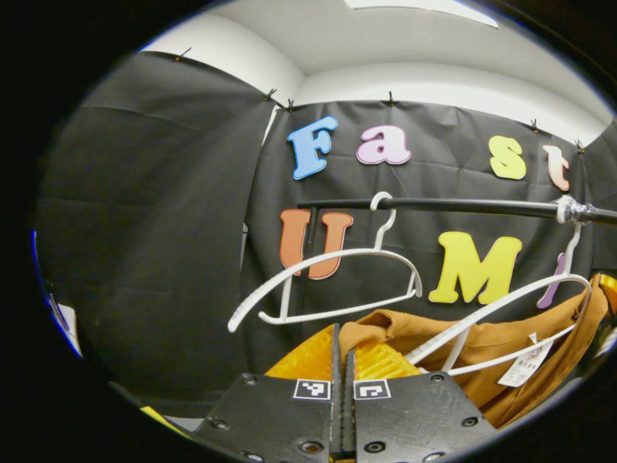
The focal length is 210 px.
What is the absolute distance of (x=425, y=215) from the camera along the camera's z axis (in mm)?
611

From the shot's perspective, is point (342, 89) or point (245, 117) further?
point (342, 89)

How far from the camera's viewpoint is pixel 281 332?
82.4 centimetres

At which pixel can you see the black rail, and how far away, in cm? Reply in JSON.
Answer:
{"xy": [480, 208], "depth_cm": 15.2}

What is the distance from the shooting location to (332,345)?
0.10 meters

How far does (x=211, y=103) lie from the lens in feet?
2.10

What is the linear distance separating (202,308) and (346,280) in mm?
596

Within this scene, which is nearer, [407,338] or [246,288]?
[407,338]

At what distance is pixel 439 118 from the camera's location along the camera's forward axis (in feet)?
2.02

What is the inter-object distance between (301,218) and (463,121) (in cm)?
83.6

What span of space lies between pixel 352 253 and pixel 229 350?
91.6 cm

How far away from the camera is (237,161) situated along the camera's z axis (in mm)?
807

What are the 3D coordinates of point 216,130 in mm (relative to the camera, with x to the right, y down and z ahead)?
(-403, -458, 699)

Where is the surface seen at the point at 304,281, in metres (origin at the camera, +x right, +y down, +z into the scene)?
(-0.010, 0.104, 0.370)

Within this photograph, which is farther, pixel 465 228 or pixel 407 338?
pixel 465 228

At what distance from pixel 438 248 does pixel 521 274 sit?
35.9 centimetres

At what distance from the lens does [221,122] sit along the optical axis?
706mm

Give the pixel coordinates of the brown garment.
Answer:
(499,347)

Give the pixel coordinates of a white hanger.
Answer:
(499, 305)

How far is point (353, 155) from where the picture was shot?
0.76 metres
